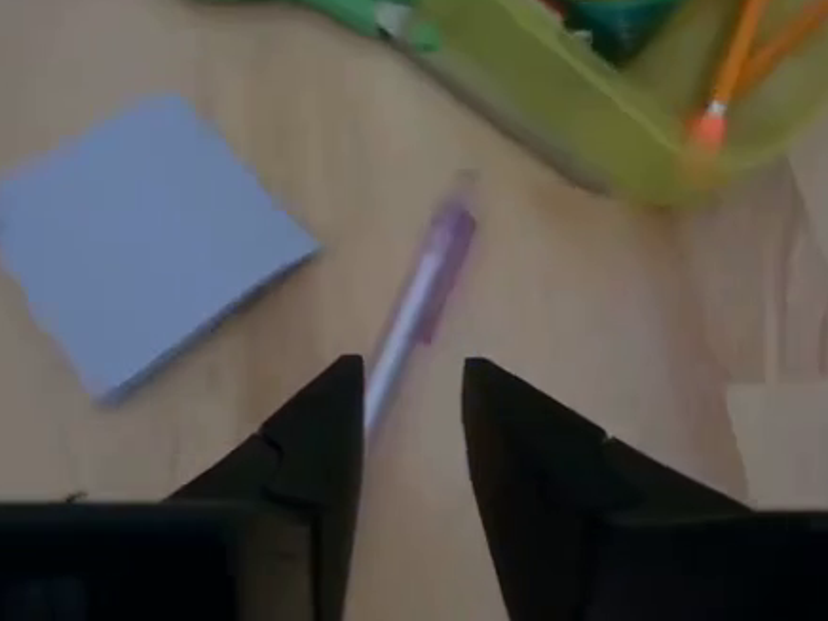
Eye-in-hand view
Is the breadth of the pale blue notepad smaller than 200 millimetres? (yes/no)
Yes
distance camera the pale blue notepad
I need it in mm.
Around 181 millimetres
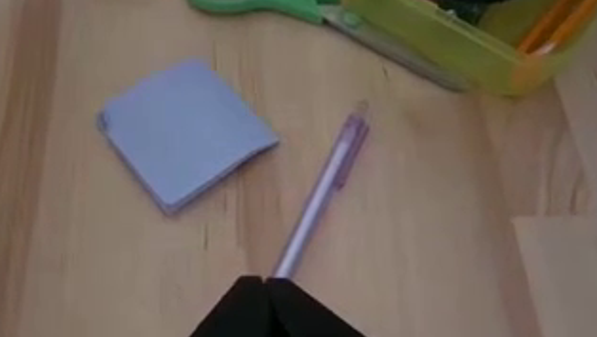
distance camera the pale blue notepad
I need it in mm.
Around 338 millimetres
